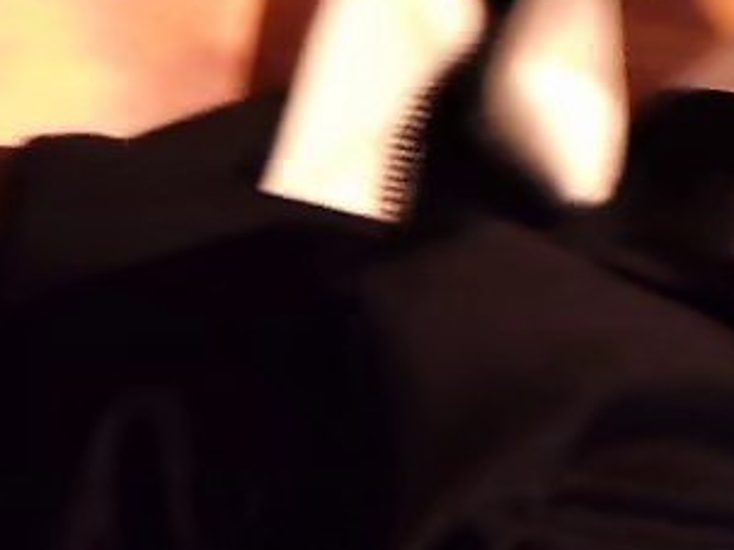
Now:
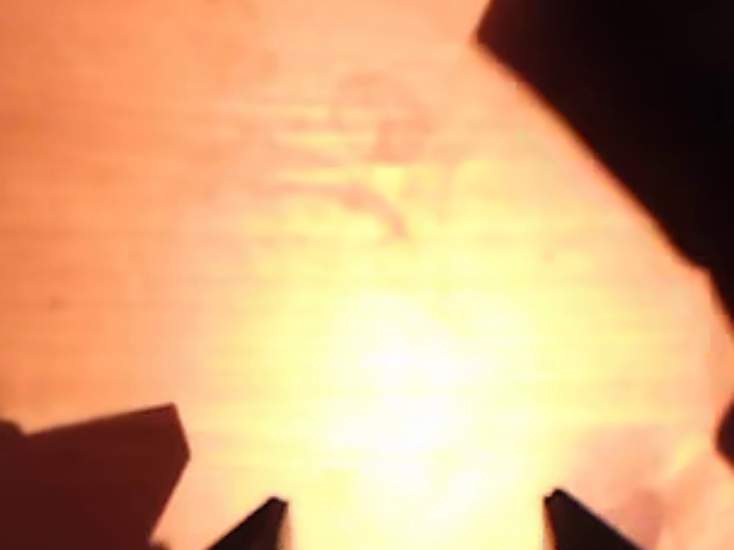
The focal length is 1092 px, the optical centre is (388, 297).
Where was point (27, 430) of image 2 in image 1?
out of view
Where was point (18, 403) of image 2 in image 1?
out of view
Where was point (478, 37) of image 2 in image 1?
out of view
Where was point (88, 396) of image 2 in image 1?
out of view
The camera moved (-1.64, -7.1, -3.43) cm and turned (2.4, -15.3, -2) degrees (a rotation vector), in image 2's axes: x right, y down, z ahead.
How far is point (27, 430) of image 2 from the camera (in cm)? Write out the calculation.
Match in image 1: out of view, so can't triangulate
Estimated depth ≈ 19.0 cm
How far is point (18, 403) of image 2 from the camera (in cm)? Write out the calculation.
Match in image 1: out of view, so can't triangulate
Estimated depth ≈ 19.0 cm
